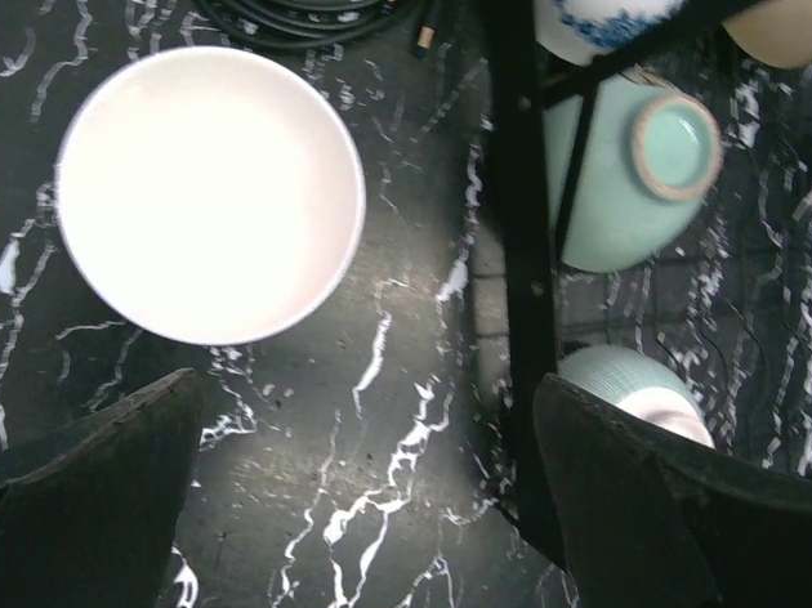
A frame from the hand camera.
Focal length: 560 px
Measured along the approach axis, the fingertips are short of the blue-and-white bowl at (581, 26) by 22.9 centimeters.
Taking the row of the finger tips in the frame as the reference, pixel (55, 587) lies below it.
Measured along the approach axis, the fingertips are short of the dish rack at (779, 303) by 18.6 centimeters.
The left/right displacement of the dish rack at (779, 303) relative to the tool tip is 30.0 centimeters to the right.
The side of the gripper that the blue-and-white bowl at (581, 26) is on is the right.
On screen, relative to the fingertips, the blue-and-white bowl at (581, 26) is higher.
